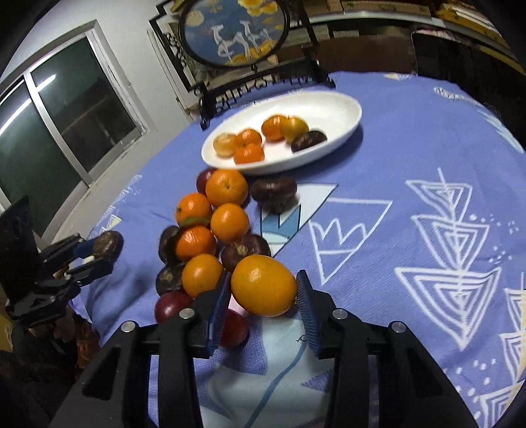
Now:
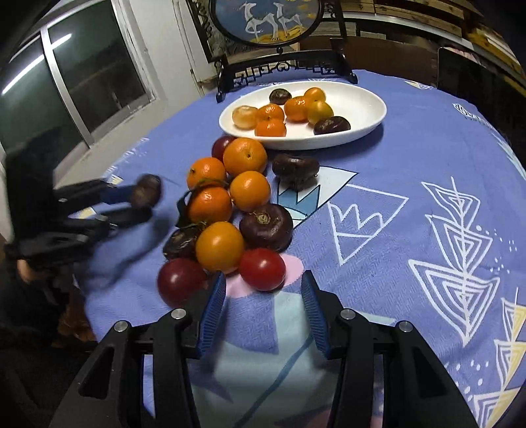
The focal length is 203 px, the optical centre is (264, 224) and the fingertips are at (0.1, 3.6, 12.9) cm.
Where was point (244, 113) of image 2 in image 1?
[224, 141]
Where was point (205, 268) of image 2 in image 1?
[193, 297]
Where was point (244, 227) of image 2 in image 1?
[224, 259]
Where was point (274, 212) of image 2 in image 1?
[251, 243]
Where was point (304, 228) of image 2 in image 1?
[286, 251]
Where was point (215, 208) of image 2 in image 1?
[197, 248]
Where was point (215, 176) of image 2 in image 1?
[200, 211]
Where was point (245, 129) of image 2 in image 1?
[226, 157]
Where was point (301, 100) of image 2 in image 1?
[276, 119]
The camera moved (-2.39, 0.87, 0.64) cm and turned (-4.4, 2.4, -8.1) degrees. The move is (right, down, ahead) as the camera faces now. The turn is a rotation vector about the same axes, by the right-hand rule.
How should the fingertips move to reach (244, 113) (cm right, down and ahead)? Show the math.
Same point in image 1: (224, 141)
Lens distortion: large, but it mostly cancels out here
With the camera's turn undone = (224, 141) rotated by (4.4, -2.4, 8.1) degrees = (227, 116)
Parallax in x = 227 − 244 = -17 px
Pixels from centre = 227 − 264 = -37 px
Depth = (focal length × move right − pixels from centre × move ahead) / parallax = (203 × (-2.39) − (-37) × 0.64) / (-17) = (-485.17 − (-23.68)) / (-17) = -461.49 / (-17) = 27.1 cm
Right of the camera ≈ -3.0 cm
Down from the camera ≈ -16.7 cm
Offset = (right, down, depth) − fingertips = (-3.0, -16.7, 27.1) − (0.1, 3.6, 12.9) = (-3.1, -20.3, 14.2) cm
Between the fingers? no
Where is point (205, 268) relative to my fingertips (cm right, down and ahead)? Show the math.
Same point in image 1: (193, 297)
Lens distortion: too large to triangulate
Depth ≈ 14.1 cm
Right of the camera ≈ -4.3 cm
Down from the camera ≈ 3.2 cm
Offset = (right, down, depth) − fingertips = (-4.3, 3.2, 14.1) − (0.1, 3.6, 12.9) = (-4.4, -0.4, 1.2) cm
Between the fingers? maybe
